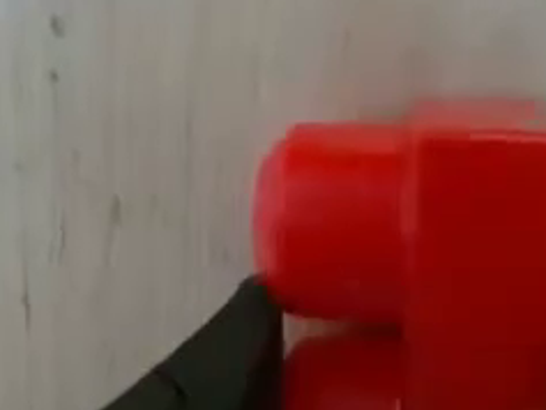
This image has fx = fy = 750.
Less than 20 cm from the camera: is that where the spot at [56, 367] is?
yes
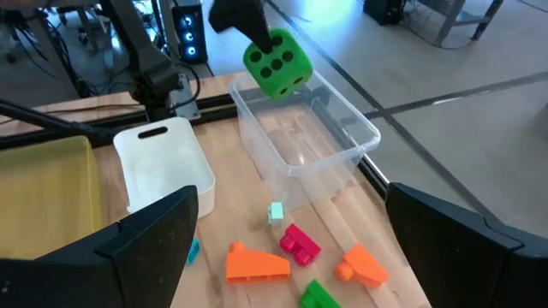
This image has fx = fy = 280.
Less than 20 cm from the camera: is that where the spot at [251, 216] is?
no
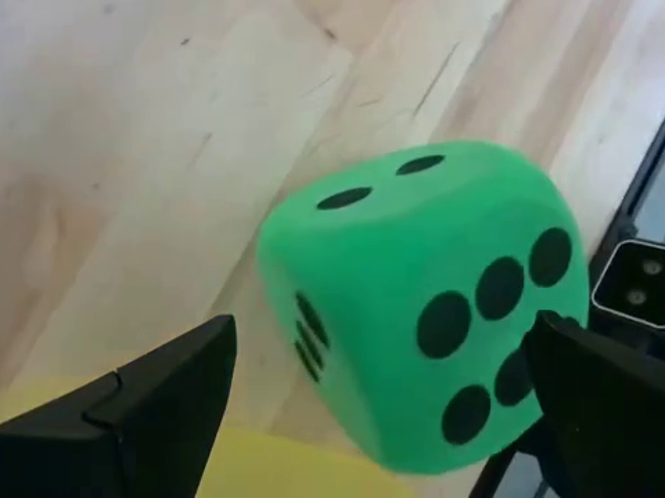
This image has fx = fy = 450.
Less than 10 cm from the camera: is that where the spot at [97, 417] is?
yes
